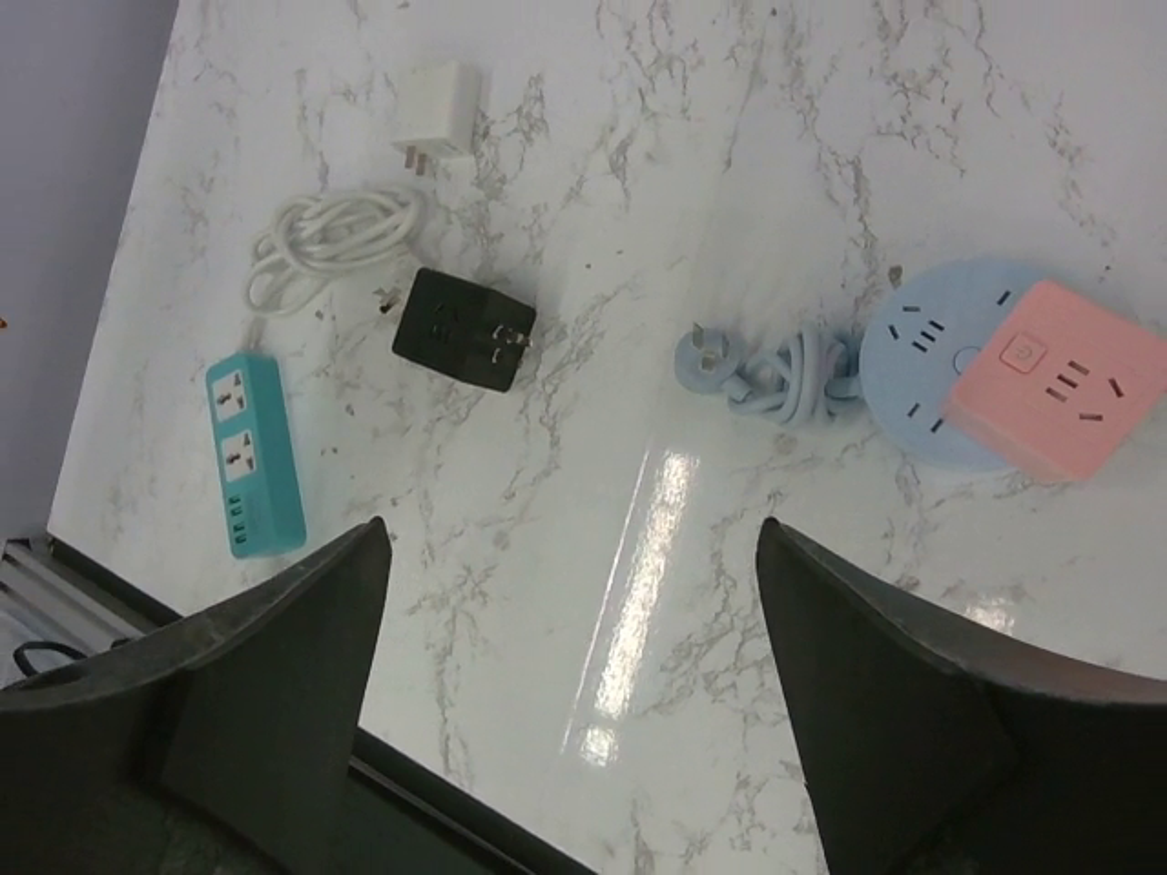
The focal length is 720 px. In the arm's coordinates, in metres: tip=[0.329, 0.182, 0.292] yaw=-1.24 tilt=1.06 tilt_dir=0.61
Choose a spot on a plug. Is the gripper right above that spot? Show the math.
Plug: at (434, 92)
Where the gripper would land: (793, 533)
Error right in the image ~ -0.220 m
Error up in the image ~ 0.305 m
Image right, in the arm's axes = (cos(yaw), sin(yaw)) = (cos(-1.24), sin(-1.24)) = (0.325, -0.946)
Image up, in the arm's axes = (-sin(yaw), cos(yaw)) = (0.946, 0.325)
Move = error right * image right + error up * image up = -0.220 * (0.325, -0.946) + 0.305 * (0.946, 0.325) = (0.217, 0.307) m
New position = tip + move = (0.329, 0.182) + (0.217, 0.307) = (0.546, 0.489) m
Length of the move = sqrt(0.217**2 + 0.307**2) = 0.376 m
Lined up (within 0.02 m)? 0.376 >= 0.02, so no
